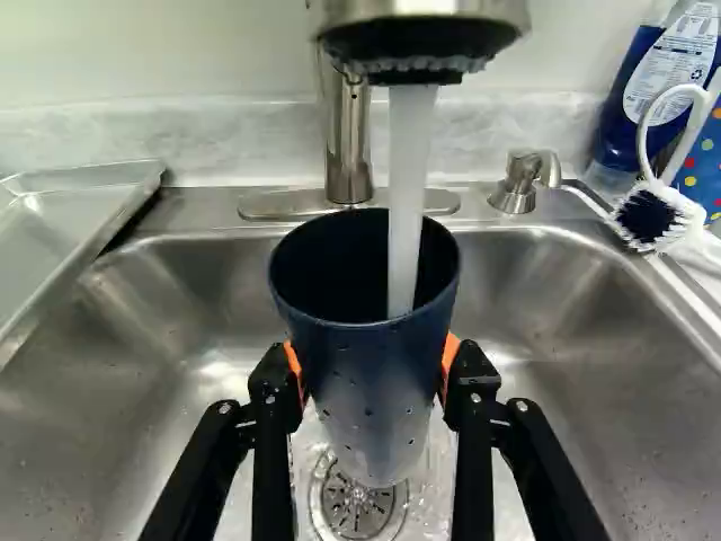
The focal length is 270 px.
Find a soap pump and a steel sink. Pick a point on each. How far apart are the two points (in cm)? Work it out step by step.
Soap pump: at (518, 186), depth ≈ 30.2 cm
Steel sink: at (586, 315), depth ≈ 29.2 cm
Gap in the image plane ≈ 15.9 cm
Depth gap = 30.2 − 29.2 = 1.0 cm
Total distance = √(gap in the image plane² + depth gap²) = √(15.9² + 1.0²) = 15.9 cm
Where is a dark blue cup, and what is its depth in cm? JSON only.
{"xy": [366, 362], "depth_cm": 8.5}
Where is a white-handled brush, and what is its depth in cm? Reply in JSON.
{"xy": [653, 214], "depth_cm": 23.8}
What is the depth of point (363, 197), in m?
0.294
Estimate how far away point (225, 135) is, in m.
0.331
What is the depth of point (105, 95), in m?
0.310
